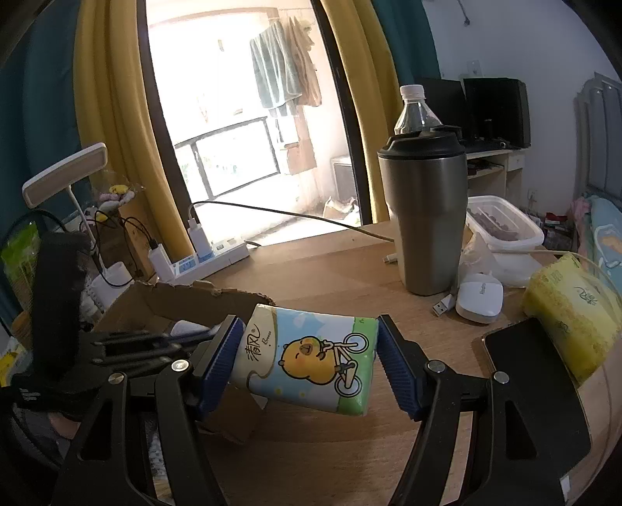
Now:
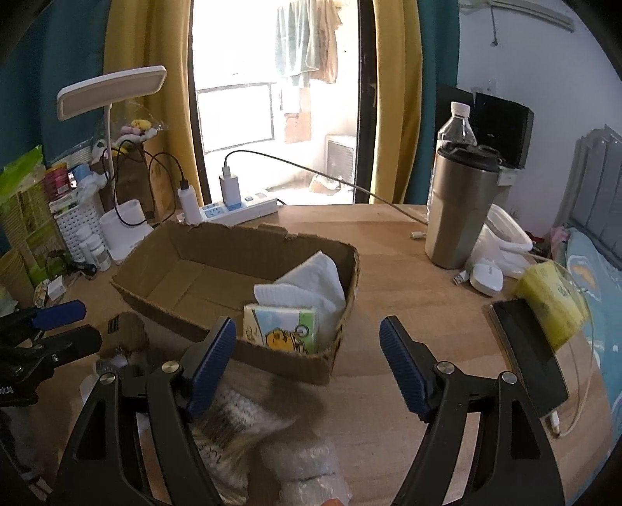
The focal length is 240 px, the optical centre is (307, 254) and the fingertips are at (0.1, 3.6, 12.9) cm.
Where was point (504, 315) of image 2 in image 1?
[502, 348]
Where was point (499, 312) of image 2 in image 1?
[493, 347]
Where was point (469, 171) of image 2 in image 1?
[423, 165]
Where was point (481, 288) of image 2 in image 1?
[471, 315]
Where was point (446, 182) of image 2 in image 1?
[394, 188]
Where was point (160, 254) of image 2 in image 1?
[133, 313]
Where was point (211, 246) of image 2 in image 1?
[169, 304]
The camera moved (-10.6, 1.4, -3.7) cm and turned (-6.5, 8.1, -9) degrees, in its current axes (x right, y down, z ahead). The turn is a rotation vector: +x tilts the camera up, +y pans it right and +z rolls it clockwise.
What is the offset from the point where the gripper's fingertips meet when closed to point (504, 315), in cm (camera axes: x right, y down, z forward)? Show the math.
In image 1: (502, 348)
Lens distortion: too large to triangulate
Depth ≈ 20.8 cm
Right of the camera ≈ 23.7 cm
Down from the camera ≈ 7.3 cm
From the fingertips = (right, down, depth) − fingertips = (23.7, 7.3, 20.8) − (0.1, 3.6, 12.9) = (23.6, 3.7, 7.9) cm
Between the fingers? no
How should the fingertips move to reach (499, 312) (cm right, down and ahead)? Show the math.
In image 1: (493, 347)
Lens distortion: too large to triangulate
Depth ≈ 21.2 cm
Right of the camera ≈ 23.0 cm
Down from the camera ≈ 6.9 cm
From the fingertips = (right, down, depth) − fingertips = (23.0, 6.9, 21.2) − (0.1, 3.6, 12.9) = (22.9, 3.3, 8.3) cm
Between the fingers? no
